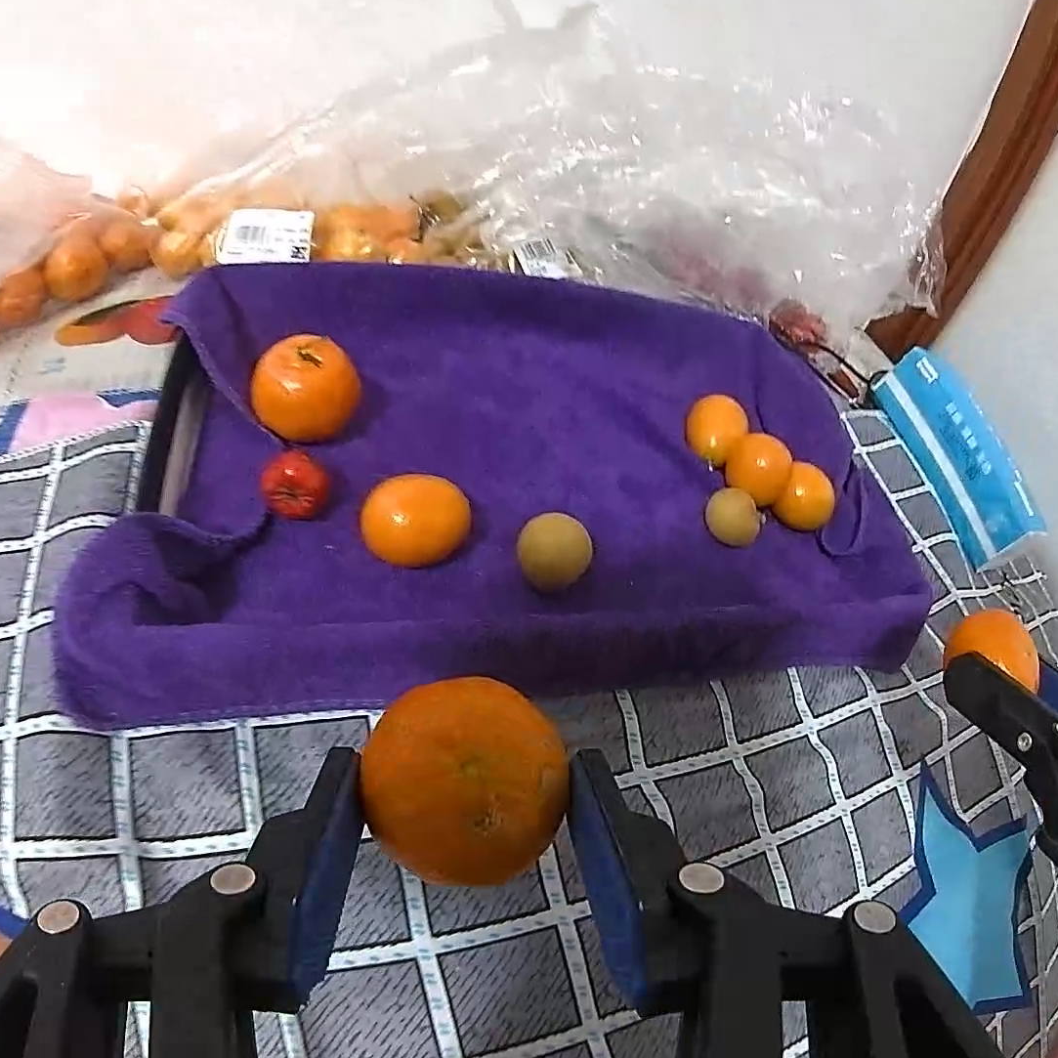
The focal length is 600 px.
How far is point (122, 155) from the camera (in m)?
0.27
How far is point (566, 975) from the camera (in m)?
0.15
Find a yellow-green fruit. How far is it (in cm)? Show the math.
Pixel: (553, 544)
Opposite edges: (544, 513), (565, 588)
Span in pixels = √((565 - 544)² + (588 - 513)²) = 78 px
Actual span ≈ 2.7 cm
Distance from the camera = focal length · actual span / span in pixels = 600 · 2.7 / 78 = 20.8 cm
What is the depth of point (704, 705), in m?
0.21
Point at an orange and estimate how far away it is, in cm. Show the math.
Pixel: (461, 764)
Opposite edges: (359, 781), (569, 781)
Span in pixels = 569 - 359 = 210 px
Actual span ≈ 3.9 cm
Distance from the camera = focal length · actual span / span in pixels = 600 · 3.9 / 210 = 11.1 cm
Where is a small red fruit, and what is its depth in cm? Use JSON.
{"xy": [292, 482], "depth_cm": 19.5}
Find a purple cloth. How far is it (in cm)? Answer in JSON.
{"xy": [536, 394], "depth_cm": 27.3}
